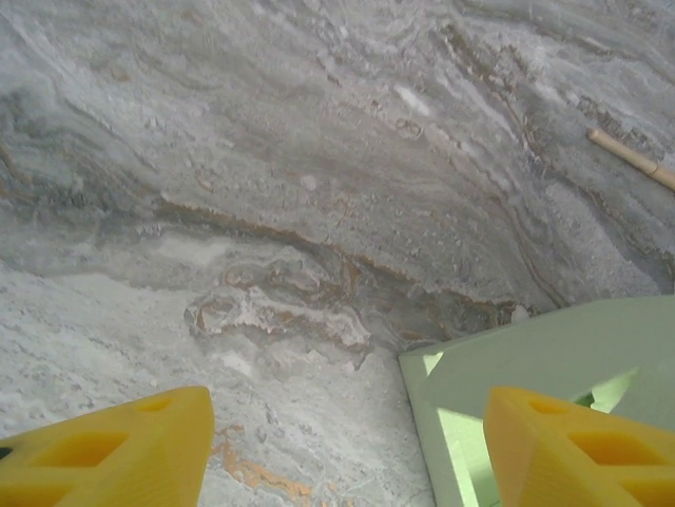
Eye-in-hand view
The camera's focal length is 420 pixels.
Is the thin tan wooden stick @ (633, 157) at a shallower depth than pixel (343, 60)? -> no
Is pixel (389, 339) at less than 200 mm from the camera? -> no
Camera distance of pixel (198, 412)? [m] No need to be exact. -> 0.09 m
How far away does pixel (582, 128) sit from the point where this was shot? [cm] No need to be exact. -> 38 cm
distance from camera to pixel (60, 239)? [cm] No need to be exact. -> 20 cm
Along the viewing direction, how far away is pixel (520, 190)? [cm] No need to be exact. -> 33 cm
